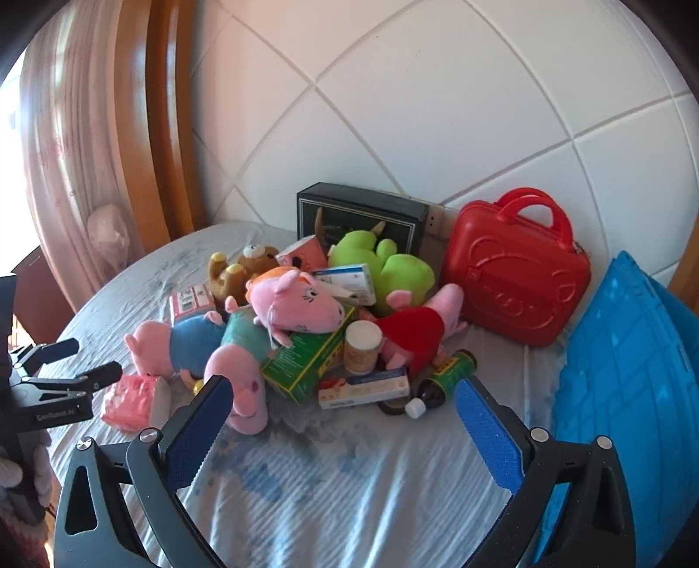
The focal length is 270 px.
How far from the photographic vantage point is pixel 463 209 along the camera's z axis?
449 mm

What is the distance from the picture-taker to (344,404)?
373mm

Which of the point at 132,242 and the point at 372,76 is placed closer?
the point at 372,76

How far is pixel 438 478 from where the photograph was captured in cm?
29.8

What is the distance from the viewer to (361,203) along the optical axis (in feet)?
1.705

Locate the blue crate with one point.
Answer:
[629, 358]

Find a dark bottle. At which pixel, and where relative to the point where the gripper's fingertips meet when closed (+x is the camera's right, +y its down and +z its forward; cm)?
(441,380), offset (14.4, 8.5, 24.1)

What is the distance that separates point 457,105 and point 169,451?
0.632 metres

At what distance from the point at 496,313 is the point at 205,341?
1.686 ft

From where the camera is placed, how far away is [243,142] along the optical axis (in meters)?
0.657

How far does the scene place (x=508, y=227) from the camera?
388 millimetres

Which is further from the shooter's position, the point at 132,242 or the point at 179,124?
the point at 132,242

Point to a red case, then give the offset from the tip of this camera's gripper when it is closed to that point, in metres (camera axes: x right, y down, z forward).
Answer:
[516, 280], offset (0.307, -0.070, 0.283)

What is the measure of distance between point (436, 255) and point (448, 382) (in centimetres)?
35.4

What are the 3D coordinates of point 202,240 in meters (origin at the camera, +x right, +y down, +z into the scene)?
(-0.437, -0.178, 0.738)

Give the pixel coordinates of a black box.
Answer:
(358, 219)

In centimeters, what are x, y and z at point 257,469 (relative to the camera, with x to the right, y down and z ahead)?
(-11.7, 23.1, 30.1)

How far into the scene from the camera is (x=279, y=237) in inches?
29.59

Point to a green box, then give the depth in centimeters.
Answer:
[308, 361], 33.7 centimeters

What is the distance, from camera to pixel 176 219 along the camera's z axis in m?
0.812

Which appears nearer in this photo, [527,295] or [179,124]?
[527,295]

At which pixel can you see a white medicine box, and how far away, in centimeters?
(365, 389), 37.3 centimeters

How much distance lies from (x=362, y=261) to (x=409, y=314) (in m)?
0.129
